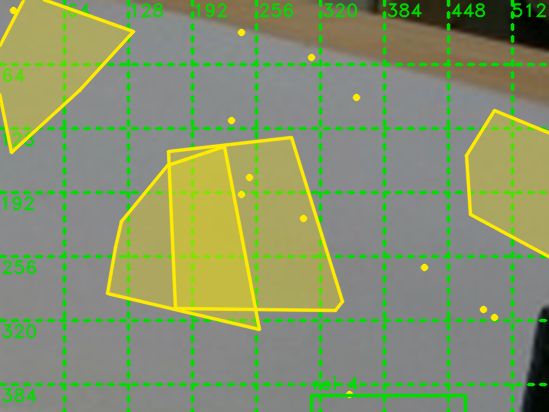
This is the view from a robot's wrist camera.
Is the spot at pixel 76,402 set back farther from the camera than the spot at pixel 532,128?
nope

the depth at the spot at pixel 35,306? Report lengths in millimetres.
263mm

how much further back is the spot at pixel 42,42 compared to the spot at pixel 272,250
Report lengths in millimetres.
129mm

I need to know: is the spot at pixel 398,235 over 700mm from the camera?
nope

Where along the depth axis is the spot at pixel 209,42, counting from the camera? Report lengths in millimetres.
430mm

